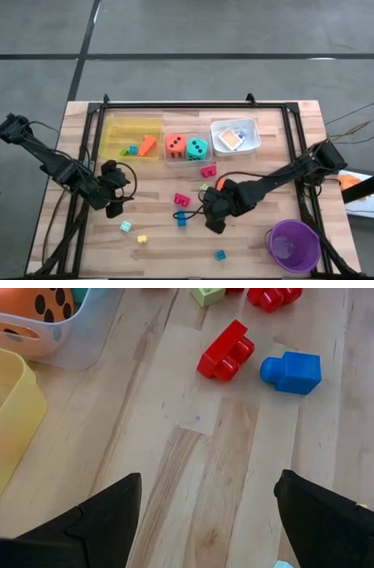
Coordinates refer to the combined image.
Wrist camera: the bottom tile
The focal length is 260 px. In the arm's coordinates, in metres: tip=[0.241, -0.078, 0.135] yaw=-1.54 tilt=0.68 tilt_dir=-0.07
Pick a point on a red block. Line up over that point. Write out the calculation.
Red block: pixel (226, 350)
Going straight down, the gripper lands at: (182, 506)
Gap right in the image ≈ 0.045 m
Gap up in the image ≈ 0.157 m
Image right, in the arm's axes = (cos(yaw), sin(yaw)) = (cos(-1.54), sin(-1.54)) = (0.031, -1.000)
Image up, in the arm's axes = (-sin(yaw), cos(yaw)) = (1.000, 0.031)
Move = gap right · image right + gap up · image up = 0.045 · (0.031, -1.000) + 0.157 · (1.000, 0.031) = (0.158, -0.040) m
Target = tip + move = (0.241, -0.078) + (0.158, -0.040) = (0.399, -0.118) m
Distance to move = √(0.158² + (-0.040)²) = 0.163 m
Lined up before the move (within 0.02 m)? 0.163 ≥ 0.02, so no
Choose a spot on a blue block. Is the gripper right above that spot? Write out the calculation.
Blue block: pixel (292, 371)
Going straight down, the gripper lands at: (182, 506)
Gap right in the image ≈ 0.112 m
Gap up in the image ≈ 0.135 m
Image right, in the arm's axes = (cos(yaw), sin(yaw)) = (cos(-1.54), sin(-1.54)) = (0.031, -1.000)
Image up, in the arm's axes = (-sin(yaw), cos(yaw)) = (1.000, 0.031)
Move = gap right · image right + gap up · image up = 0.112 · (0.031, -1.000) + 0.135 · (1.000, 0.031) = (0.138, -0.108) m
Target = tip + move = (0.241, -0.078) + (0.138, -0.108) = (0.379, -0.186) m
Distance to move = √(0.138² + (-0.108)²) = 0.175 m
Lined up (within 0.02 m)? 0.175 ≥ 0.02, so no
